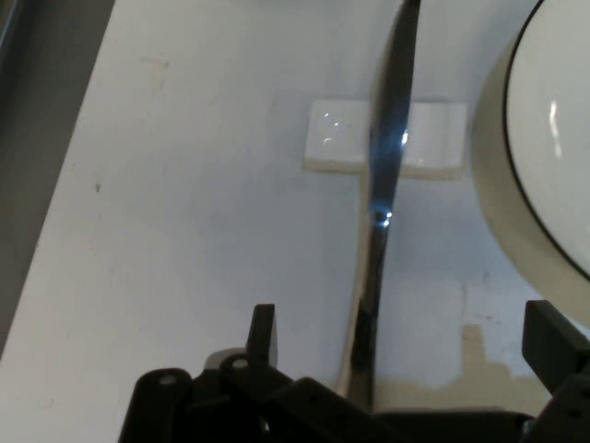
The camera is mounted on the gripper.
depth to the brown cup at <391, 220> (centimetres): No brown cup visible.
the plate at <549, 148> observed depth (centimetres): 24.4
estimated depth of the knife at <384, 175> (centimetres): 25.9
